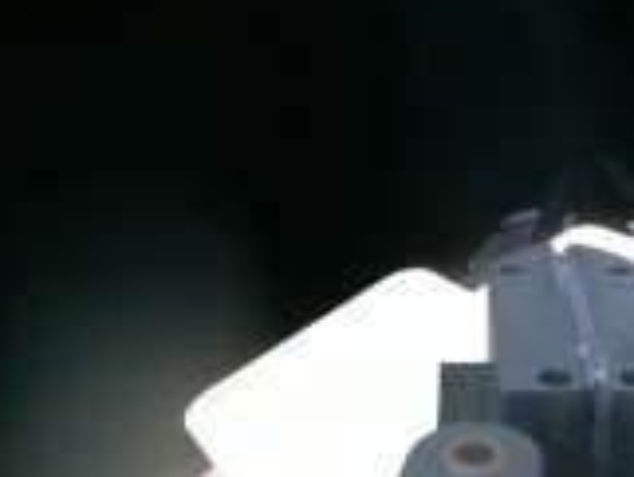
Question: what depth is point (45, 289) at
Use a full sentence.
Answer: Measured from the camera, point (45, 289) is 138 cm away.

Question: depth from camera for point (202, 368)
Use a full sentence.
Answer: The depth of point (202, 368) is 153 cm.

Question: In this picture, how far from the camera is point (21, 325)? Use a full sentence.
Answer: The scene depth at point (21, 325) is 137 cm.

Question: What's the depth to point (324, 179)? Use a full sentence.
Answer: The z-distance from the camera to point (324, 179) is 155 cm.

Question: What's the z-distance of point (261, 167) from the camera? Use a full sentence.
Answer: The distance between the lens and point (261, 167) is 149 cm.

